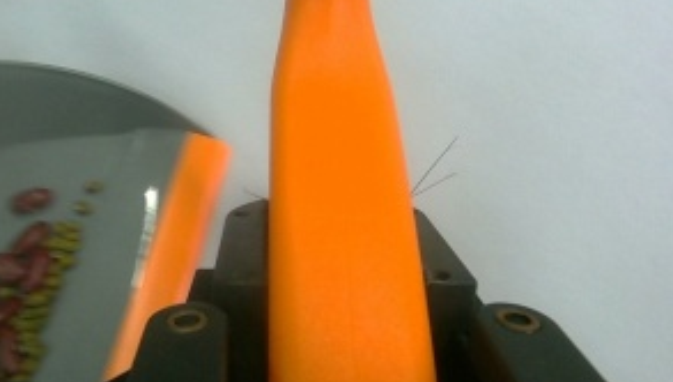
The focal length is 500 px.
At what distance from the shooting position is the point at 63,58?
211 millimetres

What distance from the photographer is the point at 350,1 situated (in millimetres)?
101

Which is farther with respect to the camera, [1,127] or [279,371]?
[1,127]

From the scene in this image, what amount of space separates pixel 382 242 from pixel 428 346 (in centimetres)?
1.7

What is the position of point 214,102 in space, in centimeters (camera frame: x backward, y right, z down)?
(-20.6, -5.1, -3.7)

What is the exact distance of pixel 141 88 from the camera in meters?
0.206

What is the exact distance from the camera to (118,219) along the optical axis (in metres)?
0.175

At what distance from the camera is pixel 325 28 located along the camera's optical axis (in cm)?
9.8

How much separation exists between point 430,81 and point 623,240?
0.312 feet

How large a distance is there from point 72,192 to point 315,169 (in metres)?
0.135

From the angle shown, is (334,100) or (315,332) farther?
(334,100)

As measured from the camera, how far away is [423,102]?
0.216 meters

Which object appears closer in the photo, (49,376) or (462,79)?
(49,376)

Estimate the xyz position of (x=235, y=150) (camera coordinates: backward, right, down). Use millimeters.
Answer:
(-195, -40, -16)

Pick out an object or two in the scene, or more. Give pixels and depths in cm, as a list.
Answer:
- orange brush handle [347, 284]: 7.5 cm

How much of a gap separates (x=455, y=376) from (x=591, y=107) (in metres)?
0.180

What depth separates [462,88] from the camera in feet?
0.726

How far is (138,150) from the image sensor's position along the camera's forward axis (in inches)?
7.51
